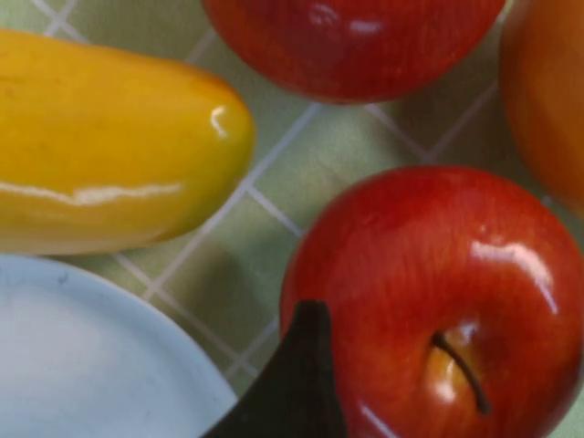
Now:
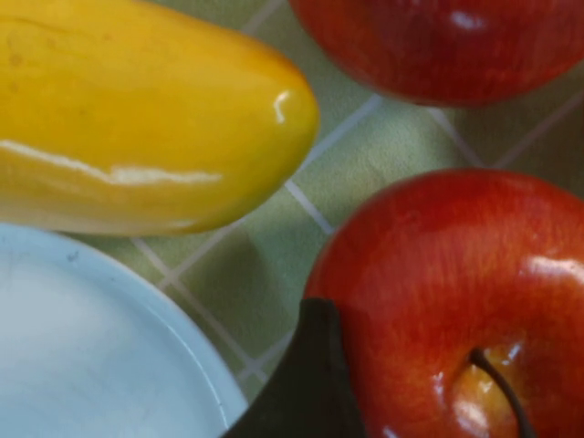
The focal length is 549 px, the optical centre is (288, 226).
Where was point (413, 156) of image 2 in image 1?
[358, 150]
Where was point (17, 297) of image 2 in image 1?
[19, 322]
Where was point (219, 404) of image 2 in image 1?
[211, 398]
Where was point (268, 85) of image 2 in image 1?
[203, 103]
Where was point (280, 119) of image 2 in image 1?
[220, 132]
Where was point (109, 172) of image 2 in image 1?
[72, 196]
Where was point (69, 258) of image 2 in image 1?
[60, 281]
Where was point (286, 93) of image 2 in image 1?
[219, 108]
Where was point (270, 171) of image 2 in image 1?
[216, 177]
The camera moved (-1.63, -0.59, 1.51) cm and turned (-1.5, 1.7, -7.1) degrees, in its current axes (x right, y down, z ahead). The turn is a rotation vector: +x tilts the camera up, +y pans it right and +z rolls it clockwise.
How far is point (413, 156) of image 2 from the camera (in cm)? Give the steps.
Same point in image 1: (358, 150)
Lens distortion: small
Corrected for the turn = (358, 150) rotated by (1.5, -1.7, 7.1) degrees = (352, 144)
Disparity in x = 352 - 413 = -61 px
Pixels from centre = 352 - 288 = 64 px
Depth = (focal length * move right - pixels from centre * move ahead) / disparity = (549 * (-1.63) - 64 * 1.51) / (-61) = (-894.87 - 96.64) / (-61) = -991.51 / (-61) = 16.3 cm
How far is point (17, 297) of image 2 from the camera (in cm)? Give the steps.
Same point in image 1: (19, 322)
Lens distortion: small
Corrected for the turn = (19, 322) rotated by (1.5, -1.7, 7.1) degrees = (-10, 273)
Disparity in x = -10 - 17 = -27 px
Pixels from centre = -10 - 288 = -298 px
Depth = (focal length * move right - pixels from centre * move ahead) / disparity = (549 * (-1.63) - (-298) * 1.51) / (-27) = (-894.87 - (-449.98)) / (-27) = -444.89 / (-27) = 16.5 cm
